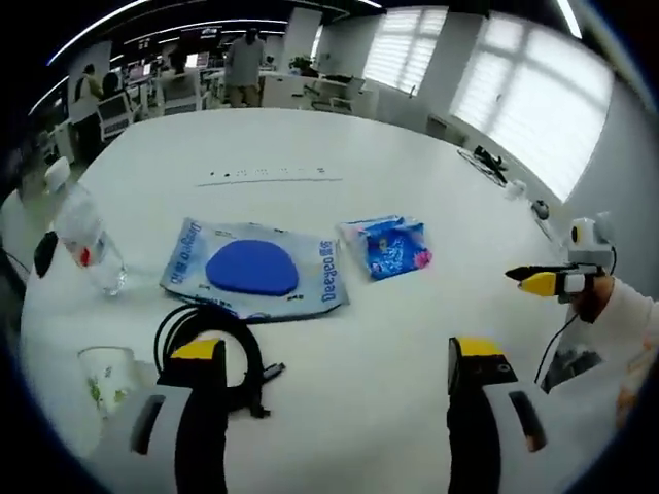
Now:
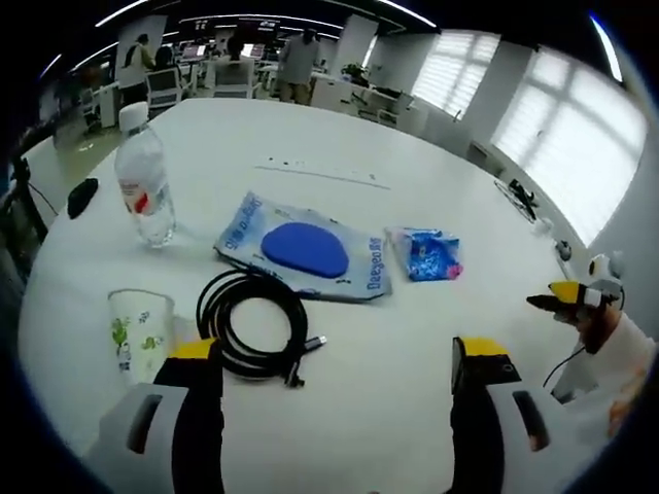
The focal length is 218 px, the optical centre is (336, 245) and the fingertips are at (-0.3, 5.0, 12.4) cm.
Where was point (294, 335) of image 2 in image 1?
[250, 365]
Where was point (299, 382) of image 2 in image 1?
[264, 412]
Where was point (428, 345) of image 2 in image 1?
[402, 348]
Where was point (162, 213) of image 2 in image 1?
[107, 260]
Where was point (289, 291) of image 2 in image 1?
[238, 320]
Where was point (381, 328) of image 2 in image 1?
[344, 341]
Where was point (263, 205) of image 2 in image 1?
[202, 229]
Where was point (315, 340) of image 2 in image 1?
[273, 367]
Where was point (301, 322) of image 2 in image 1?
[255, 351]
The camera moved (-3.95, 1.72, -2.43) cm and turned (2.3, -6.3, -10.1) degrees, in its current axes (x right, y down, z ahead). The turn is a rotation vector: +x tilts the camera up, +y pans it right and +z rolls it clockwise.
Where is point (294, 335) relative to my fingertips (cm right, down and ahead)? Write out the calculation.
Same point in image 1: (250, 365)
Lens distortion: too large to triangulate
Depth ≈ 19.3 cm
Right of the camera ≈ -4.0 cm
Down from the camera ≈ 8.6 cm
From the fingertips = (right, down, depth) - fingertips = (-4.0, 8.6, 19.3) - (-0.3, 5.0, 12.4) = (-3.7, 3.6, 6.9) cm
Between the fingers? no
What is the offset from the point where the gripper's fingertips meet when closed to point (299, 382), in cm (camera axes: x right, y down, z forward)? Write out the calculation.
Same point in image 1: (264, 412)
Lens distortion: too large to triangulate
Depth ≈ 17.0 cm
Right of the camera ≈ -3.5 cm
Down from the camera ≈ 12.6 cm
From the fingertips = (right, down, depth) - fingertips = (-3.5, 12.6, 17.0) - (-0.3, 5.0, 12.4) = (-3.2, 7.6, 4.6) cm
Between the fingers? no
